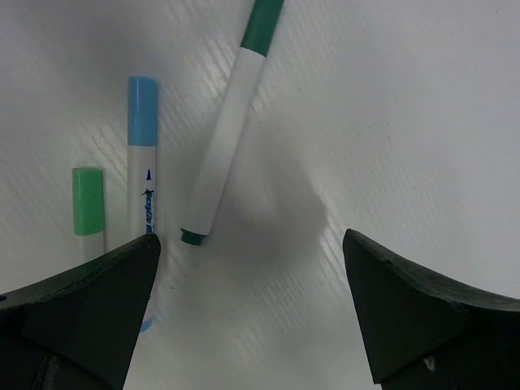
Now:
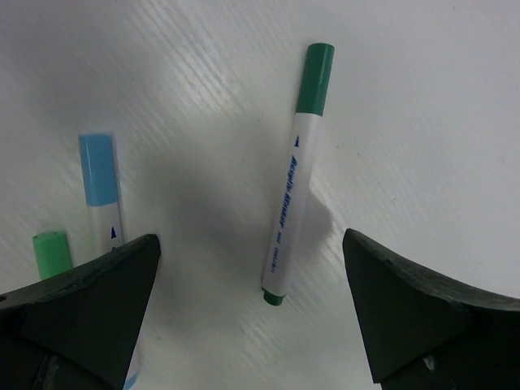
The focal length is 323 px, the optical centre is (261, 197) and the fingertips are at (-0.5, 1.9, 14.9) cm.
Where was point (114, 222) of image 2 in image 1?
[151, 165]
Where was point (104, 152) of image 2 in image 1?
[150, 95]
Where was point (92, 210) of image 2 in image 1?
[132, 149]
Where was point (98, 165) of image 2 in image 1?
[144, 107]
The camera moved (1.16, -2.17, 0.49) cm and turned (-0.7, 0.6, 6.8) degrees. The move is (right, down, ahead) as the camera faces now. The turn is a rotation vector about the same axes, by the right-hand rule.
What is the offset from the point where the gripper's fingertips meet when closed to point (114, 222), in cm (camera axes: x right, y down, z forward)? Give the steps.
In image 1: (151, 165)
Lens distortion: small
Without the rotation = (151, 165) rotated by (0.7, -0.6, -6.8) degrees = (144, 174)
Parallax in y = 174 − 222 = -48 px
Pixels from centre = 174 − 197 = -23 px
Depth = (focal length × move down − pixels from centre × move ahead) ÷ parallax = (323 × (-2.17) − (-23) × 0.49) ÷ (-48) = (-700.91 − (-11.27)) ÷ (-48) = -689.64 ÷ (-48) = 14.4 cm
Right of the camera = (x − centre x) × depth ÷ focal length = (114 − 261) × 14.4 ÷ 323 = -6.6 cm
Down from the camera = (y − centre y) × depth ÷ focal length = (222 − 197) × 14.4 ÷ 323 = 1.1 cm
Offset = (right, down, depth) − fingertips = (-6.6, 1.1, 14.4) − (-0.5, 1.9, 14.9) = (-6.1, -0.8, -0.5) cm
Would the fingertips close on that exact spot? no
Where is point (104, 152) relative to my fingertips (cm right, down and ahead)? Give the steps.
In image 1: (150, 95)
Lens distortion: small
Without the rotation = (150, 95) rotated by (0.7, -0.6, -6.8) degrees = (134, 104)
Parallax in y = 104 − 152 = -48 px
Pixels from centre = 104 − 197 = -93 px
Depth = (focal length × move down − pixels from centre × move ahead) ÷ parallax = (323 × (-2.17) − (-93) × 0.49) ÷ (-48) = (-700.91 − (-45.57)) ÷ (-48) = -655.34 ÷ (-48) = 13.7 cm
Right of the camera = (x − centre x) × depth ÷ focal length = (104 − 261) × 13.7 ÷ 323 = -6.7 cm
Down from the camera = (y − centre y) × depth ÷ focal length = (152 − 197) × 13.7 ÷ 323 = -1.9 cm
Offset = (right, down, depth) − fingertips = (-6.7, -1.9, 13.7) − (-0.5, 1.9, 14.9) = (-6.2, -3.8, -1.2) cm
Would the fingertips close on that exact spot? no
